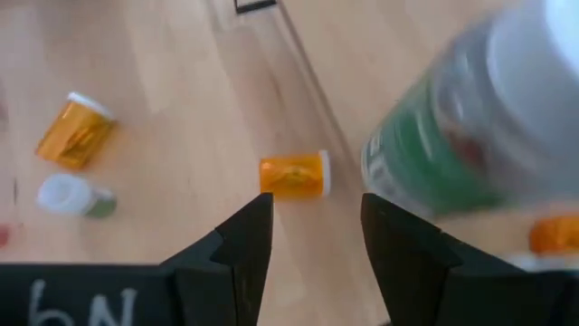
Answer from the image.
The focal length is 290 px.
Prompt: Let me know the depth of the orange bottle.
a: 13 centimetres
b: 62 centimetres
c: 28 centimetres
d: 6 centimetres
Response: c

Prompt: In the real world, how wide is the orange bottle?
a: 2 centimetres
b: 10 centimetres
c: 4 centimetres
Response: c

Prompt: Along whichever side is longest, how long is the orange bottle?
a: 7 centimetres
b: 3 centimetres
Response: a

